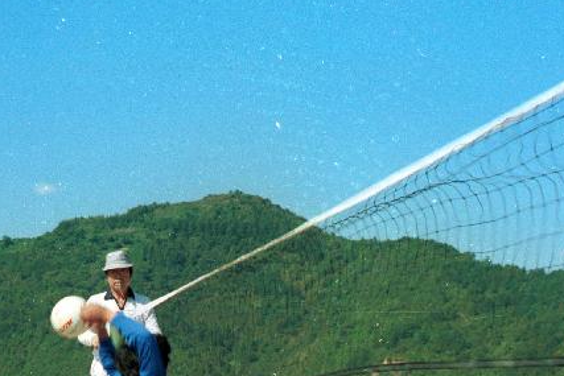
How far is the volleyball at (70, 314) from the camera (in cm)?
638.3
